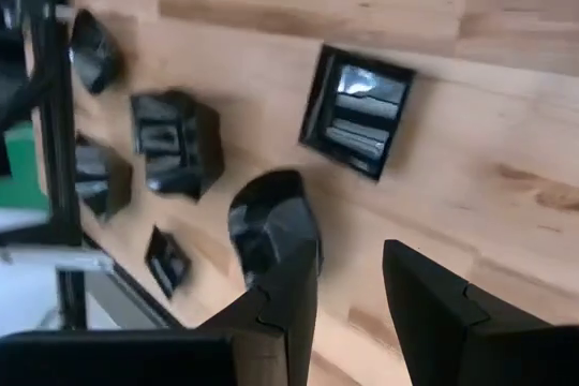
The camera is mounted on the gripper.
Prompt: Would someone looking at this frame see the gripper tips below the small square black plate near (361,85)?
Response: Yep.

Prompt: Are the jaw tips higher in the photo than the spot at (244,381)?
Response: Yep.

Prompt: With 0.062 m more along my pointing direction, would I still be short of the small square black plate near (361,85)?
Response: yep

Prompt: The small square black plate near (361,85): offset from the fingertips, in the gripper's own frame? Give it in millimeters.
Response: You'd move 11 mm right, 44 mm up and 109 mm forward.

